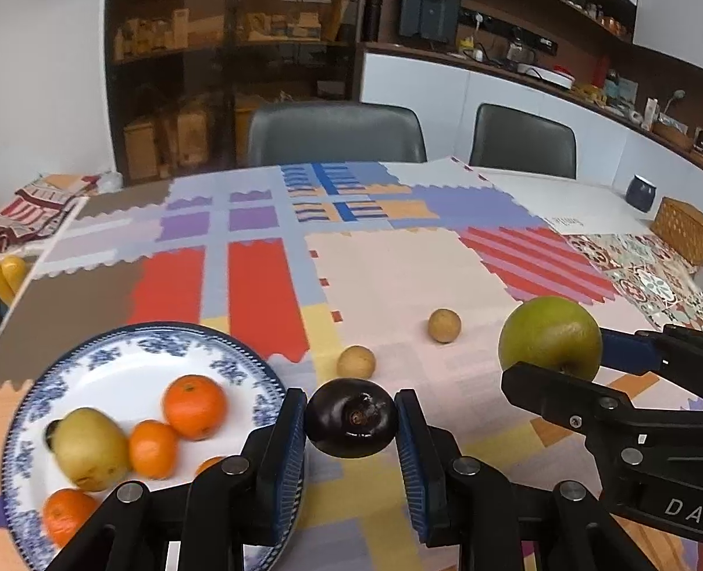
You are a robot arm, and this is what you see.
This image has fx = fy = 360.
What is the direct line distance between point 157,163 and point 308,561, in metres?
1.328 m.
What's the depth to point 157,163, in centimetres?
111.4 cm.
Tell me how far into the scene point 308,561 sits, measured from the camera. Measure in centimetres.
14.3 cm.
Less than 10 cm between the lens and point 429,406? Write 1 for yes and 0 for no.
0
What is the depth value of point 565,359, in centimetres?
12.7 cm.
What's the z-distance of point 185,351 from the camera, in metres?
0.239 m.
